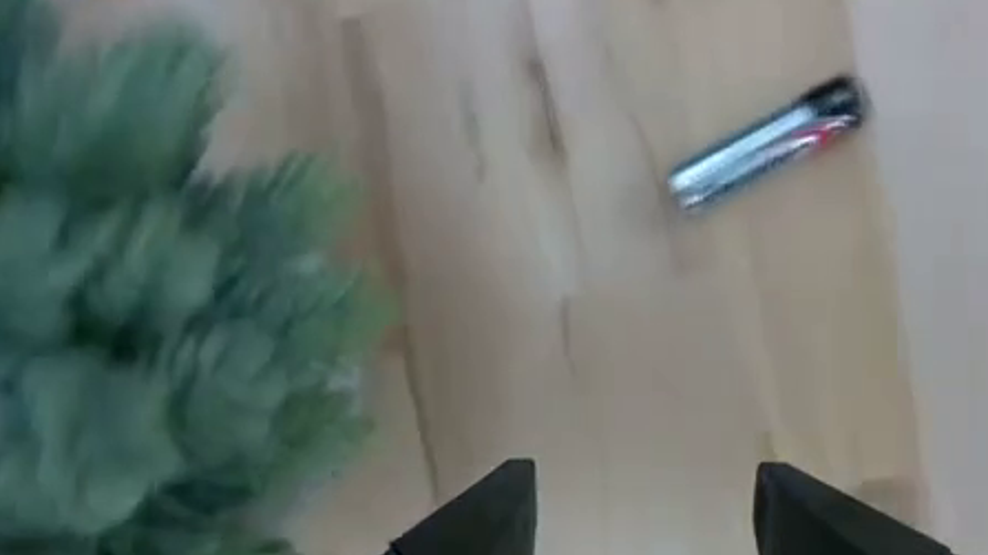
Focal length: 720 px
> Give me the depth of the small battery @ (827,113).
It's 7.3 inches away.
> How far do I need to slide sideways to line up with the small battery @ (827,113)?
2.1 inches right to line up with the small battery @ (827,113).
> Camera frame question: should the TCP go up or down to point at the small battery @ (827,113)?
Up, in the image.
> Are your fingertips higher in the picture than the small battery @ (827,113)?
No.
